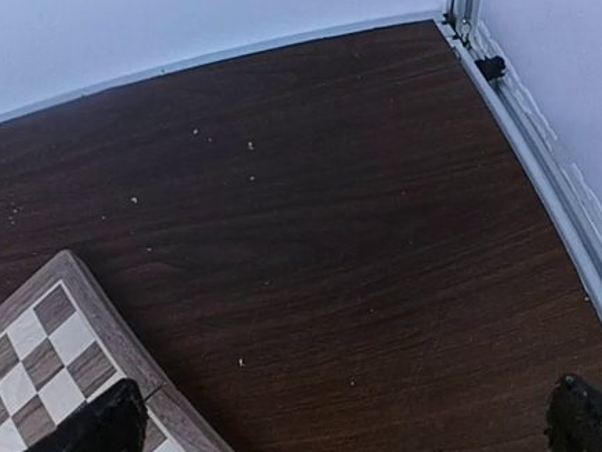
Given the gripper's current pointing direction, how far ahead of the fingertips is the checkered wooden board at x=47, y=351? Something like 128 mm.
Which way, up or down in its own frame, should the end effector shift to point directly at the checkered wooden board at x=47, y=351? Move the gripper down.
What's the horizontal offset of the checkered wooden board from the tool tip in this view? Approximately 209 mm left.
